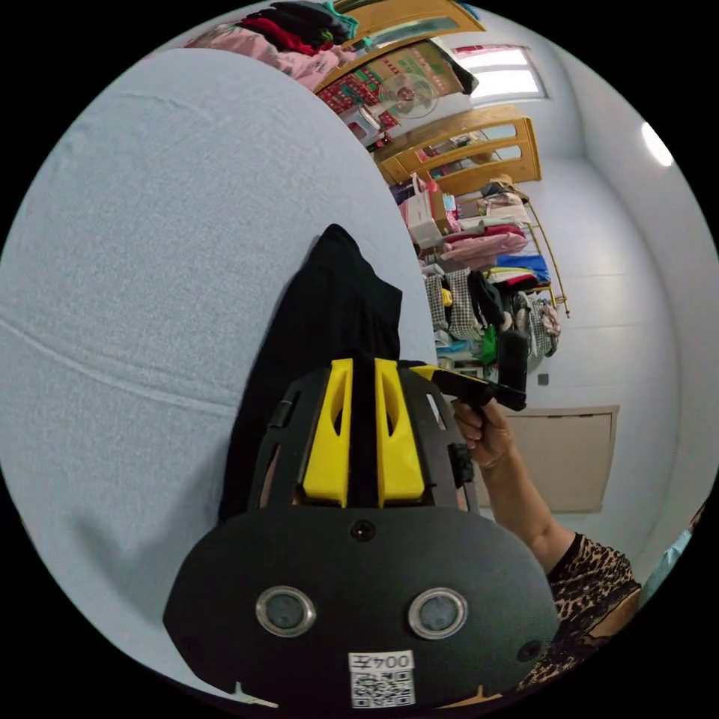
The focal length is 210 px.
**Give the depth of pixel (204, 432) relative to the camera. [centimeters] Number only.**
13.1

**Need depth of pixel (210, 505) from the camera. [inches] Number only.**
4.9

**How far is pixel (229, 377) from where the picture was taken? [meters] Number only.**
0.151

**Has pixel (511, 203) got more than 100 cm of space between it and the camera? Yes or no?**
Yes.

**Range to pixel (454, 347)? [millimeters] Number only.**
1511

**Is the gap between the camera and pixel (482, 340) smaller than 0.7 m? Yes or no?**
No.

